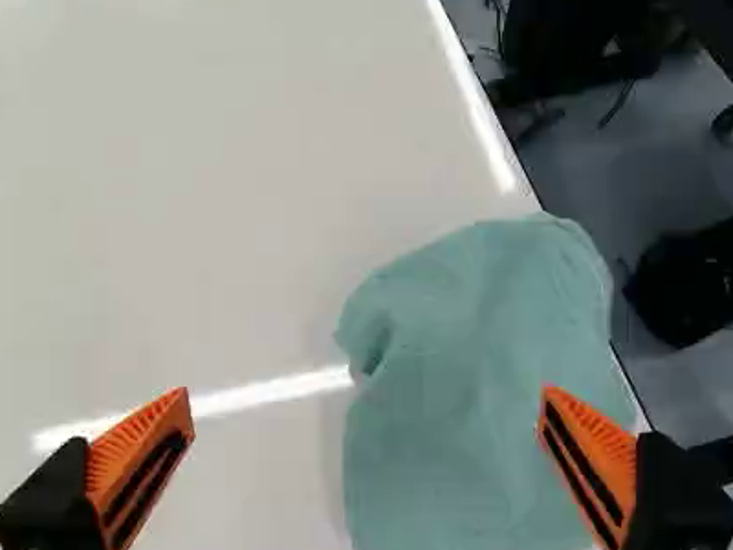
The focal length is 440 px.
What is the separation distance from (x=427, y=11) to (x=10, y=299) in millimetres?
436

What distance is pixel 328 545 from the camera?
0.246 m

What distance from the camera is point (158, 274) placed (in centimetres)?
32.5

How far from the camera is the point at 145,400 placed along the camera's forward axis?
0.285m

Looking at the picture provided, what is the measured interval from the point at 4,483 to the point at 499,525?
30.3 cm

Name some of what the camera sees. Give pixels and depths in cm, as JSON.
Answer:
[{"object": "white table", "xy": [125, 211], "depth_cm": 34.8}, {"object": "green towel", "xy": [462, 396], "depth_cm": 20.9}]

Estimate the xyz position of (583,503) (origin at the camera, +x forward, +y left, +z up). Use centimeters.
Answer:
(14.1, -7.2, -7.6)

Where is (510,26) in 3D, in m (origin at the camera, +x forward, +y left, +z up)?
(1.374, -0.434, 0.747)

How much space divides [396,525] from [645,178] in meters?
1.364

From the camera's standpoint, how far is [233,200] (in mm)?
350

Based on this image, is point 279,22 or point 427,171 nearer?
point 427,171

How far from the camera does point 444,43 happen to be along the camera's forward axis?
16.33 inches

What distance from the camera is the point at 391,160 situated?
362 millimetres

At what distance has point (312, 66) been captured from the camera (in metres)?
0.407

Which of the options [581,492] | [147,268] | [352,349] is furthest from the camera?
[147,268]

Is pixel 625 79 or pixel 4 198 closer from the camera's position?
pixel 4 198

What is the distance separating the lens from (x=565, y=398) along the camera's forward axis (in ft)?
0.527

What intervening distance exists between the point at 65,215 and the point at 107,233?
43mm
